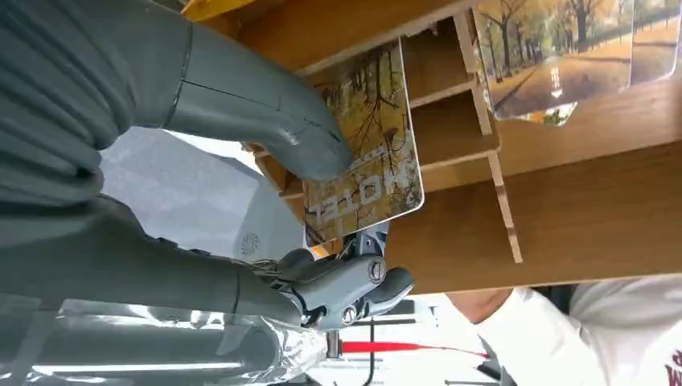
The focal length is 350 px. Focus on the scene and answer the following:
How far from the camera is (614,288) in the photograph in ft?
2.036

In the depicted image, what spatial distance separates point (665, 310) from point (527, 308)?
23.6 centimetres

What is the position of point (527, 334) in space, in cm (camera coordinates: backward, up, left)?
(-56.6, -22.9, -30.6)

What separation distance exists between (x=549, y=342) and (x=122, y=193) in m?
2.371

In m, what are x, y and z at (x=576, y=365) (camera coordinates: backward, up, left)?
(-0.569, -0.281, -0.388)

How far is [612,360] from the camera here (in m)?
0.571

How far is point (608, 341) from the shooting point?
0.582 metres

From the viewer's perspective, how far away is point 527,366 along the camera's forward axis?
577 mm

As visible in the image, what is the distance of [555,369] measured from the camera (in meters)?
0.569

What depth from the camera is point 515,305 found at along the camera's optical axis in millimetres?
557

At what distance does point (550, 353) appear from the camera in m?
0.569

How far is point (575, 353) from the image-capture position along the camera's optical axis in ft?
1.882
